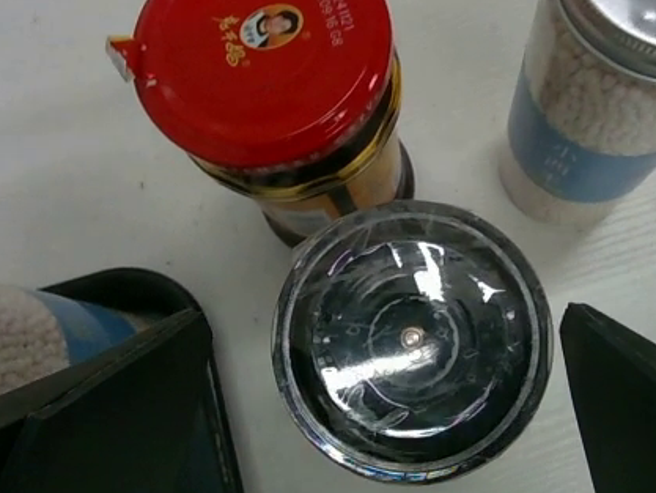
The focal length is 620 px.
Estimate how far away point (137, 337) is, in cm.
12.3
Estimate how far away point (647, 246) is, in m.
0.270
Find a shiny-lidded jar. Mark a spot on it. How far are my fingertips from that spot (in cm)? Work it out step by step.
Where the fingertips would meet: at (383, 322), depth ≈ 14.9 cm
Shiny-lidded jar: at (260, 59), depth ≈ 15.0 cm
Ahead = object depth - fingertip depth = 15.0 - 14.9 = 0.1 cm
Right of the fingertips ≈ -3.0 cm
Down from the fingertips ≈ -6.3 cm
Straight-line distance = √(ahead² + right² + down²) = √(0.1² + (-3.0)² + (-6.3)²) = 7.0 cm
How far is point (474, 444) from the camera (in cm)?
13.2
